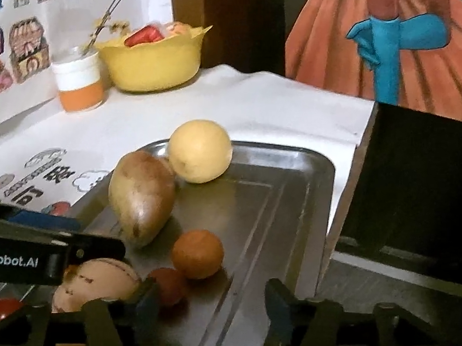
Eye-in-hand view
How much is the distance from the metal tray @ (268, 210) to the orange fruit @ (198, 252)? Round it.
It's about 3 inches.
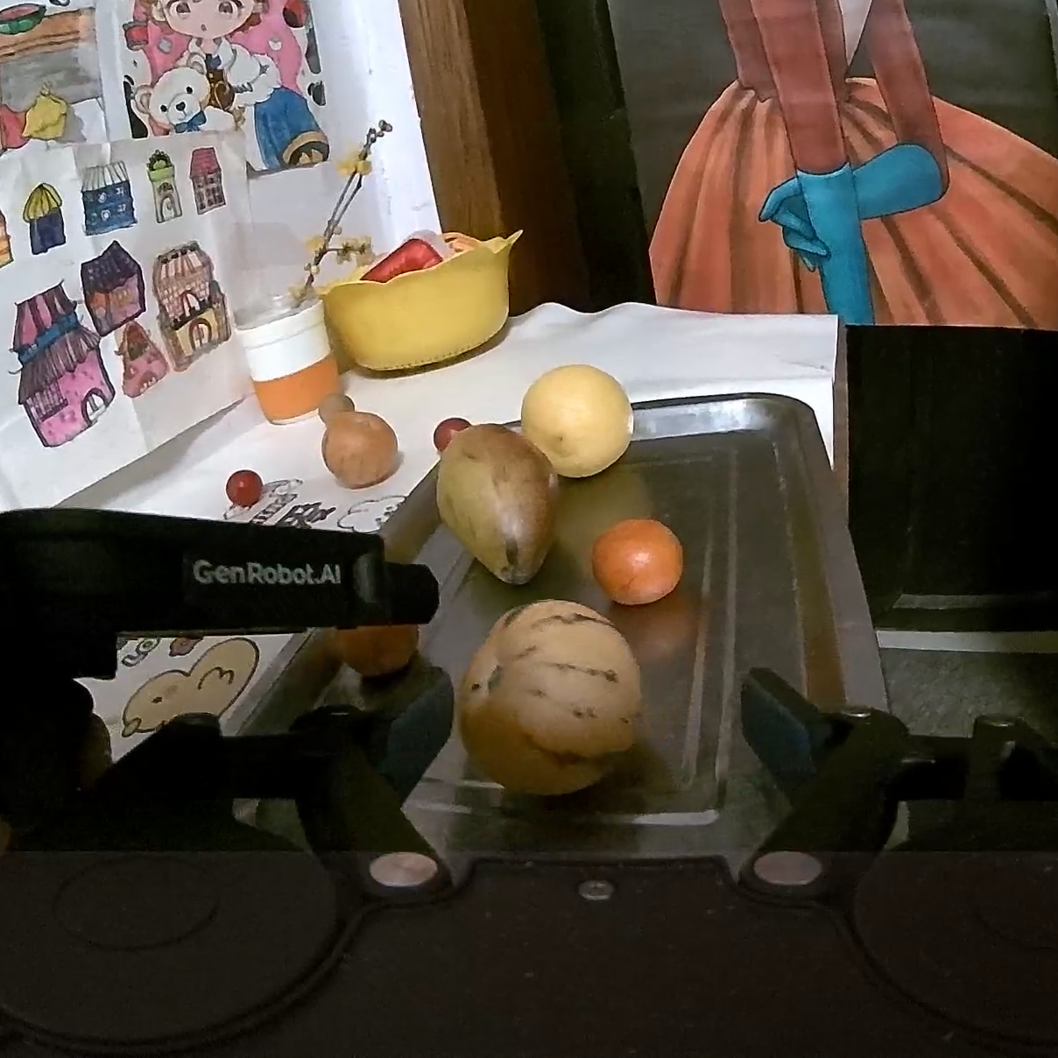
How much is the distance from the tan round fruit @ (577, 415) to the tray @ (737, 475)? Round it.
It's about 3 inches.
